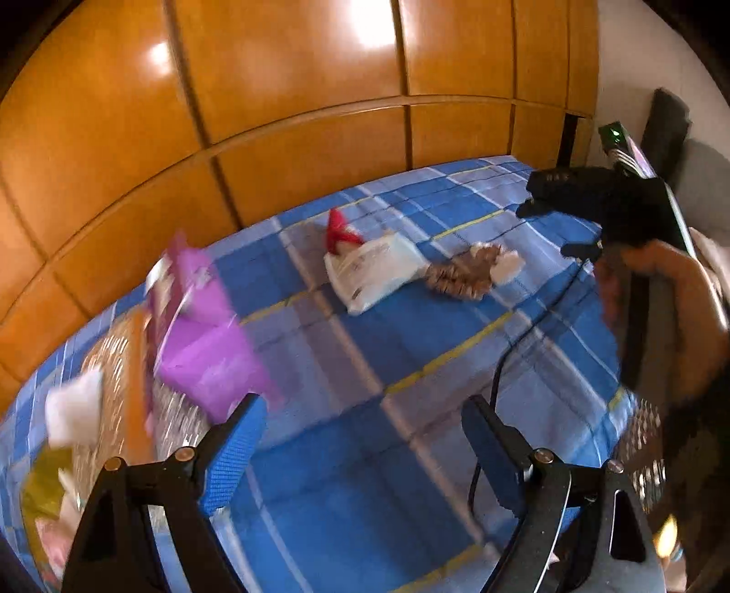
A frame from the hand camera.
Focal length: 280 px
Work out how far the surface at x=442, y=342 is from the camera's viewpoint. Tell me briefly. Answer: About 26.3 cm.
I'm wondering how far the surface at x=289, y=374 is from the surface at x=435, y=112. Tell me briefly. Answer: Roughly 58.8 cm.
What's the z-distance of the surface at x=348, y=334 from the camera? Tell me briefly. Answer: About 28.3 cm.
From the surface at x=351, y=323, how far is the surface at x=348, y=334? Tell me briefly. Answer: Looks like 1.4 cm.
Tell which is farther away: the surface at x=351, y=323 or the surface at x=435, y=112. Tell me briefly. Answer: The surface at x=435, y=112 is further.
